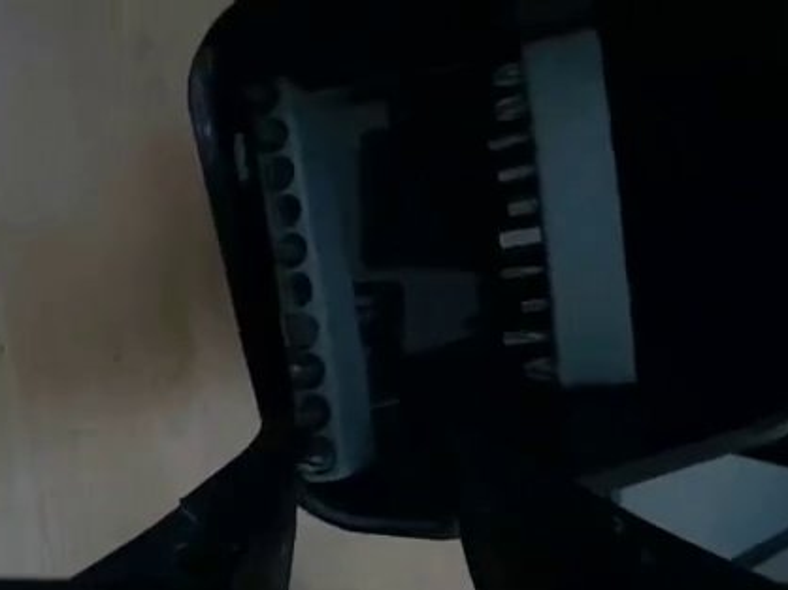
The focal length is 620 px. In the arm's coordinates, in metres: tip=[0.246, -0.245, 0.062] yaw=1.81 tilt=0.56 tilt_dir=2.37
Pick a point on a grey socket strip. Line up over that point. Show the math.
Grey socket strip: pixel (319, 425)
Spot straight below the gripper: (357, 441)
Error right in the image ≈ -0.007 m
Error up in the image ≈ 0.004 m
Image right, in the arm's axes = (cos(yaw), sin(yaw)) = (cos(1.81), sin(1.81)) = (-0.237, 0.972)
Image up, in the arm's axes = (-sin(yaw), cos(yaw)) = (-0.972, -0.237)
Move = error right · image right + error up · image up = -0.007 · (-0.237, 0.972) + 0.004 · (-0.972, -0.237) = (-0.002, -0.008) m
Goal = tip + move = (0.246, -0.245) + (-0.002, -0.008) = (0.244, -0.253) m
Length of the move = √((-0.002)² + (-0.008)²) = 0.008 m
Lined up already (within 0.02 m)? 0.008 < 0.02, so yes
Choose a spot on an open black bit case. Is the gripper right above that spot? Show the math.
Open black bit case: pixel (460, 283)
Spot straight below the gripper: (357, 441)
Error right in the image ≈ 0.036 m
Error up in the image ≈ 0.030 m
Image right, in the arm's axes = (cos(yaw), sin(yaw)) = (cos(1.81), sin(1.81)) = (-0.237, 0.972)
Image up, in the arm's axes = (-sin(yaw), cos(yaw)) = (-0.972, -0.237)
Move = error right · image right + error up · image up = 0.036 · (-0.237, 0.972) + 0.030 · (-0.972, -0.237) = (-0.038, 0.028) m
Goal = tip + move = (0.246, -0.245) + (-0.038, 0.028) = (0.208, -0.217) m
Length of the move = √((-0.038)² + 0.028²) = 0.047 m
Lined up (within 0.02 m)? 0.047 ≥ 0.02, so no
